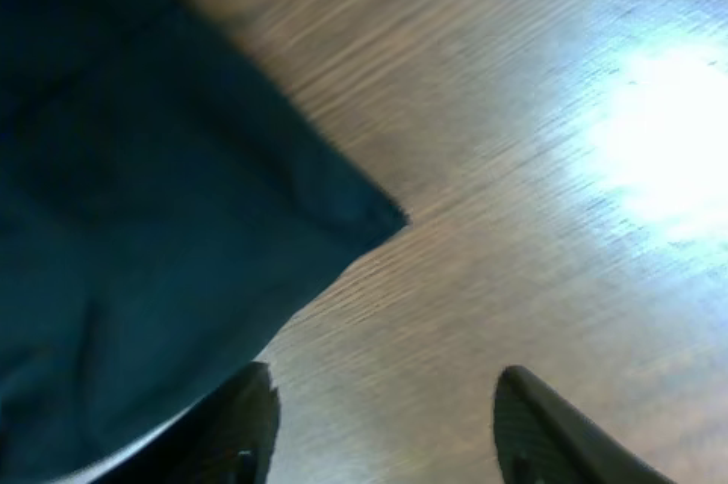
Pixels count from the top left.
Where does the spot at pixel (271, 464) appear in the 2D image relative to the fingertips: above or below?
In the 2D image, the spot at pixel (271, 464) is below the fingertips.
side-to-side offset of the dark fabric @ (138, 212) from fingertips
Approximately 7.5 centimeters left.
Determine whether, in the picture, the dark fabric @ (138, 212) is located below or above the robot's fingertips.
The dark fabric @ (138, 212) appears above the robot's fingertips in the picture.
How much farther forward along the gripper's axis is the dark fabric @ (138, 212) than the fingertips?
I'd say 6.2 centimeters.
